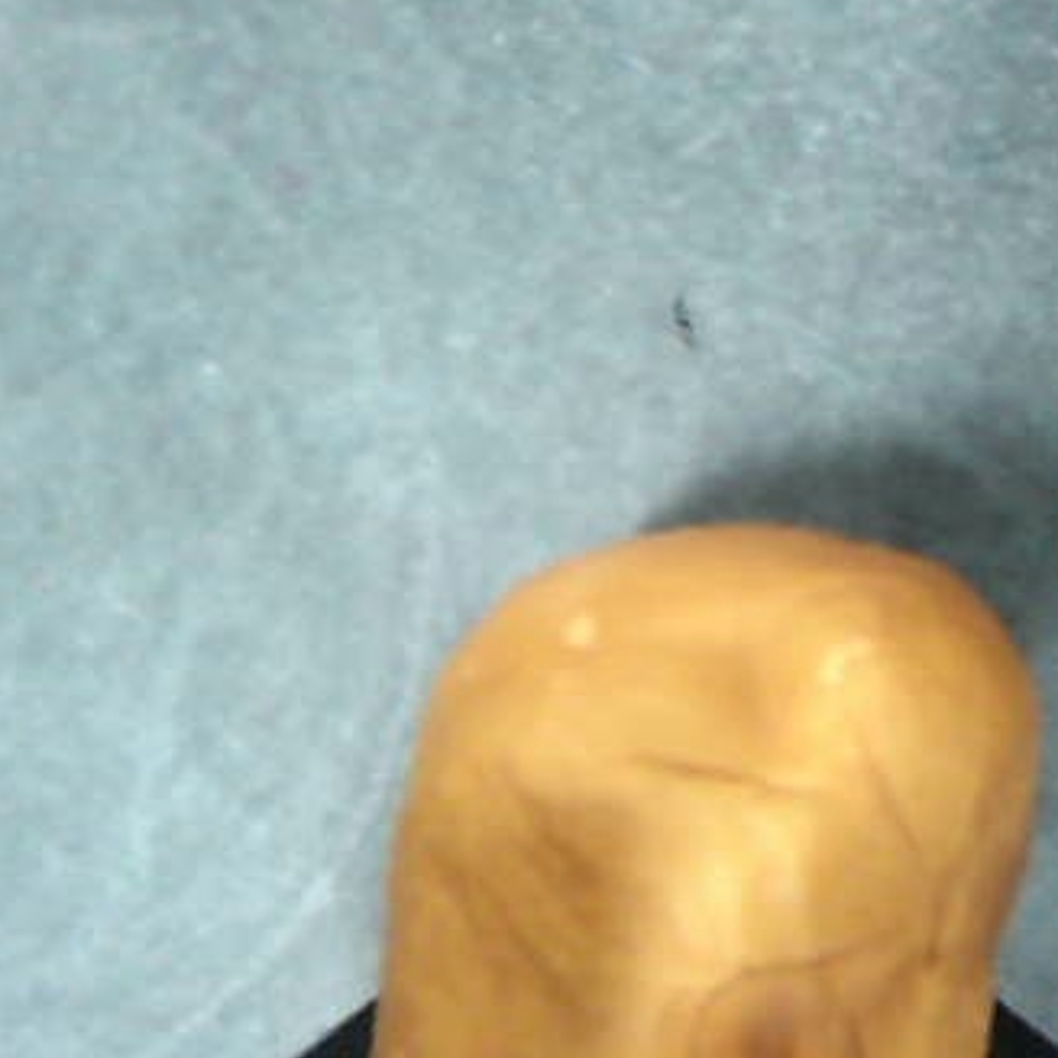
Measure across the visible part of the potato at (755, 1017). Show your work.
Actual size ~ 4.1 cm
Opposite edges: (384, 976), (989, 1043)
Apparent size = sqrt((989 - 384)**2 + (1043 - 976)**2) = 609 px
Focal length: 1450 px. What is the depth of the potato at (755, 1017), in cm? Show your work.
Depth = focal length * actual size / apparent size = 1450 * 4.1 / 609 = 9.8 cm
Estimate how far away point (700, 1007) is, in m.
0.09
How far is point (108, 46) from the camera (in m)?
0.14
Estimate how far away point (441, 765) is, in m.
0.10
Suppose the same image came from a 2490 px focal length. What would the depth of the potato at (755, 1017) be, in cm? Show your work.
Depth = focal length * actual size / apparent size = 2490 * 4.1 / 609 = 16.8 cm
